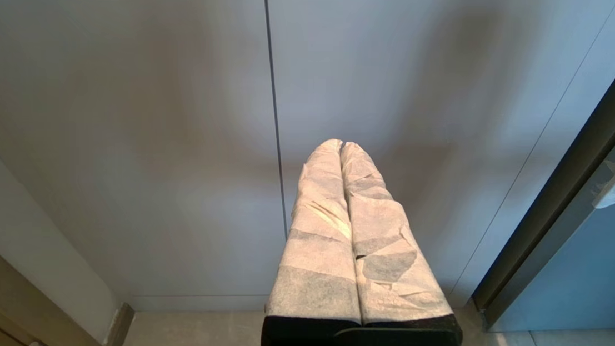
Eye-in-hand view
[request] Is point [427, 150] further back in the scene than point [148, 305]? Yes or no?
[reply] No.
[request] Is point [13, 186] further back in the scene than point [466, 314]? Yes or no?
[reply] No.
[request] how far away is point [15, 81] from the camera in this shot
Use meters.
[reply] Point [15, 81] sits about 0.561 m away.
[request] From the camera's point of view, is point [505, 114] more than 0.5 m away? Yes or no?
[reply] Yes.
